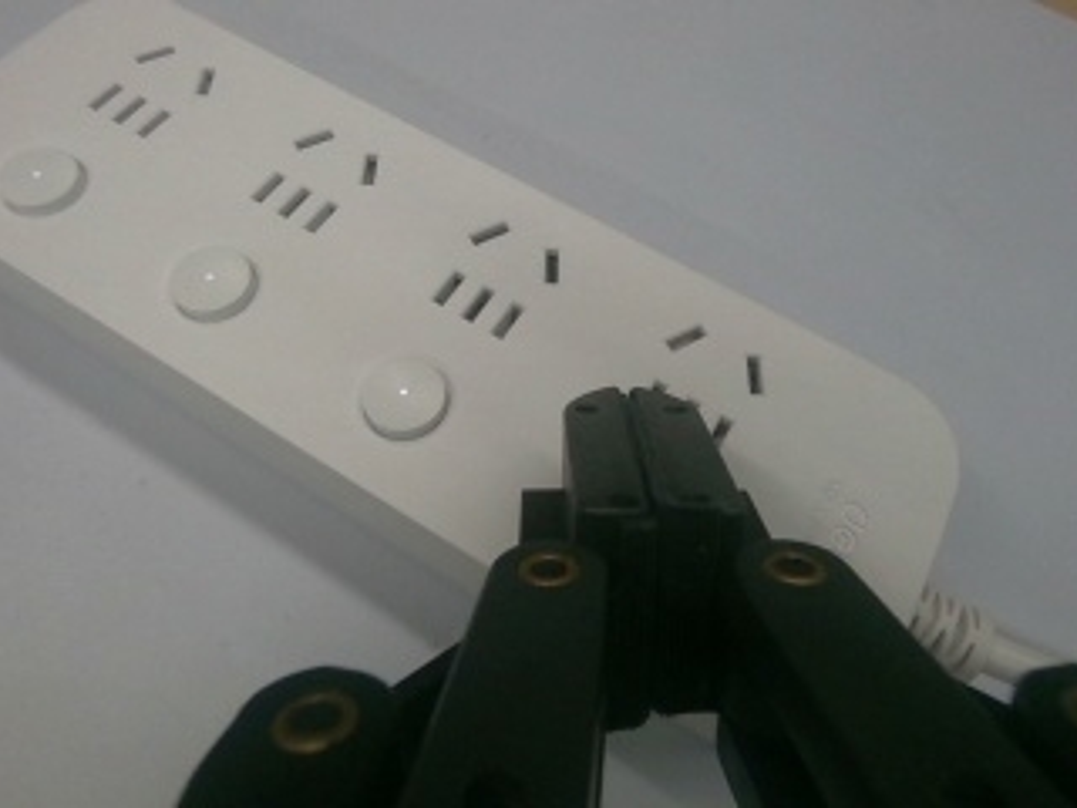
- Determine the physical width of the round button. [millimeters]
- 14 mm.
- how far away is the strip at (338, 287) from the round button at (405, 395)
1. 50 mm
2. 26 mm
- 2
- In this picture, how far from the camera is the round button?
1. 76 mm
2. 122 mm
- 2
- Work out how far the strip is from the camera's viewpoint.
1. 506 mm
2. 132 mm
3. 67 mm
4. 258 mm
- 2
